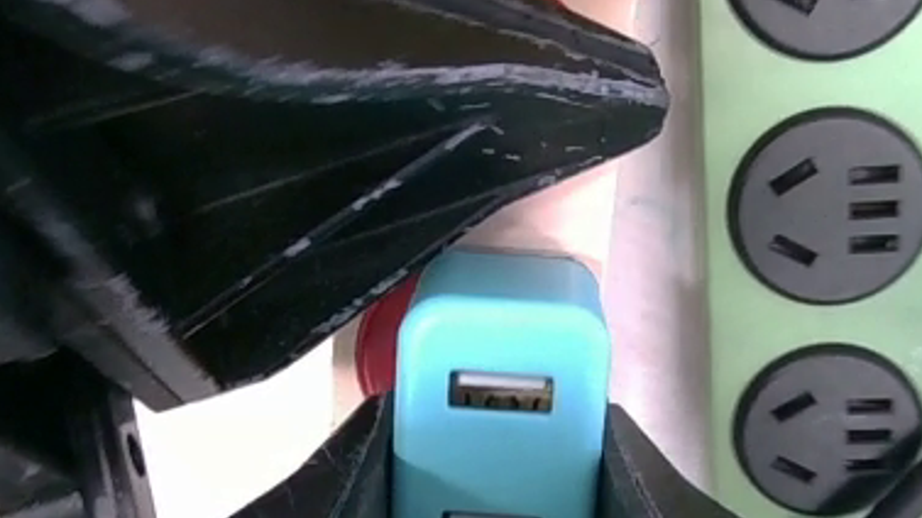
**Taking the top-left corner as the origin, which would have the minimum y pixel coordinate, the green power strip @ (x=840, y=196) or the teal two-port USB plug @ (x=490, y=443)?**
the green power strip

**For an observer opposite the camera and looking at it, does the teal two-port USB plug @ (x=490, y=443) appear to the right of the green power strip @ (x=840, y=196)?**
yes

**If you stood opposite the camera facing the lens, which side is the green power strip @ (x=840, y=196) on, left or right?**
left

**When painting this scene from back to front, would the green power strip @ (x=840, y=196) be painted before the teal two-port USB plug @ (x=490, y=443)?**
yes

